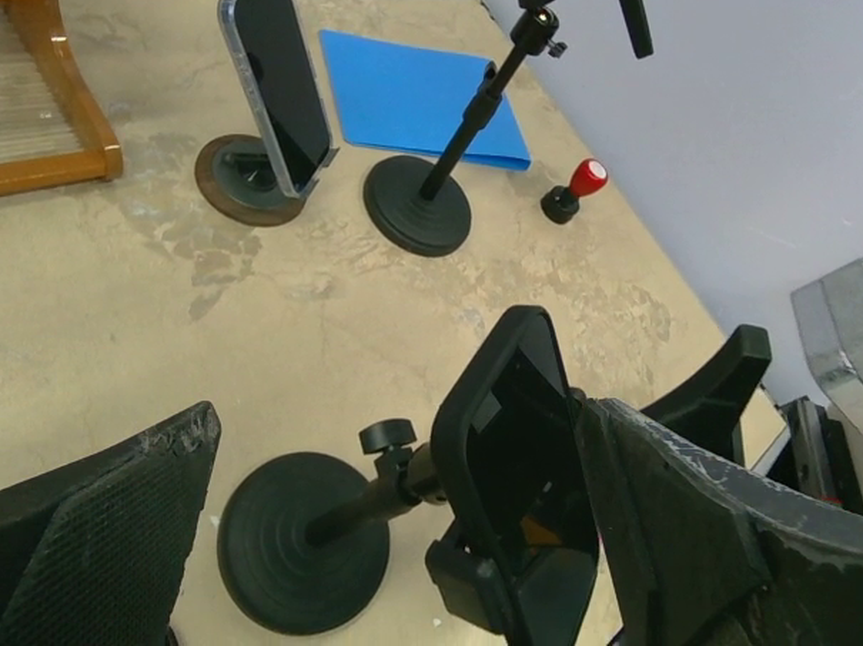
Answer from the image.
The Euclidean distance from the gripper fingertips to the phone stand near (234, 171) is 411 millimeters.
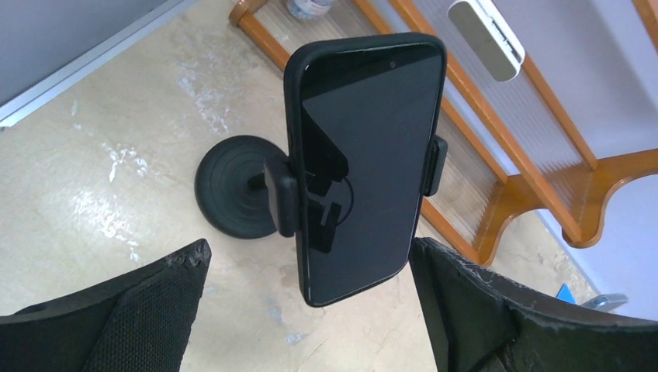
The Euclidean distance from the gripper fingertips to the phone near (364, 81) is 72 millimeters.
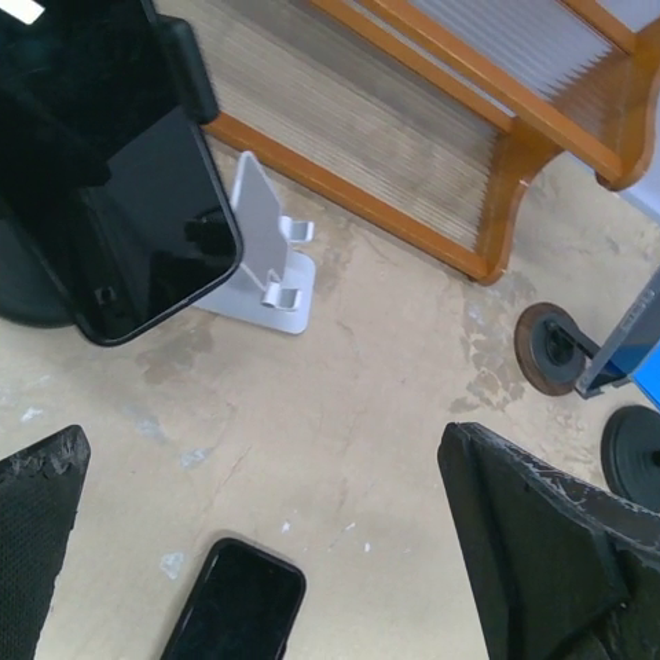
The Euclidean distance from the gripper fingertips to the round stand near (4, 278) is 287 millimeters.
